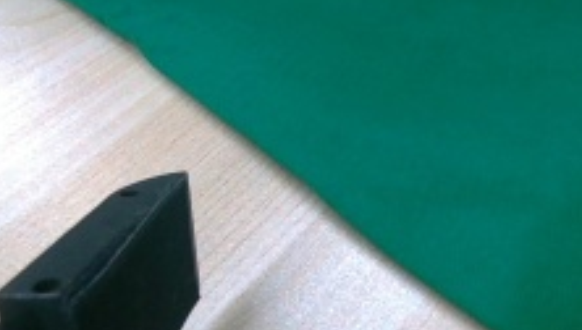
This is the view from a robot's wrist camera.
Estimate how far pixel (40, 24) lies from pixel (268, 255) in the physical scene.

10.4 centimeters

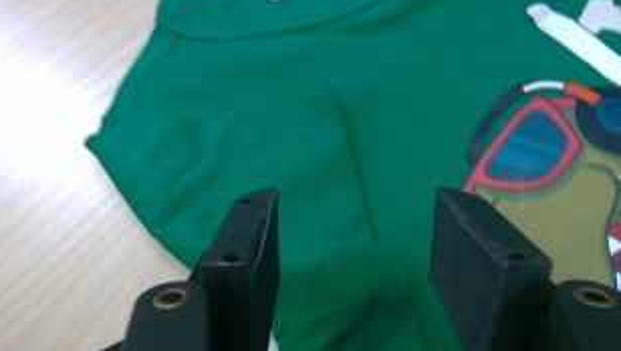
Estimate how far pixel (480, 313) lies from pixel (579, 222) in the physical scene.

8.5 centimeters

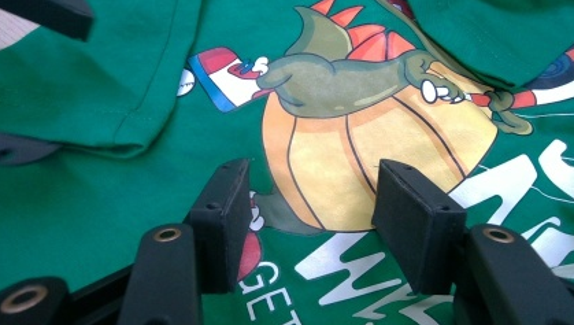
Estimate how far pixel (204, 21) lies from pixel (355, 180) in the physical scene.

10.1 centimeters

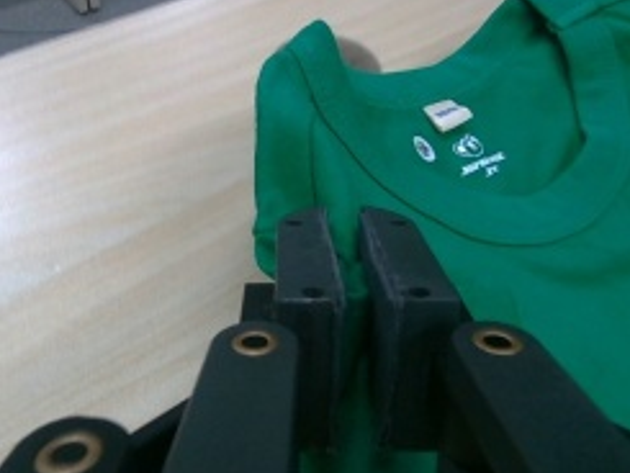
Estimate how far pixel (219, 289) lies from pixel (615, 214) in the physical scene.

13.5 centimeters

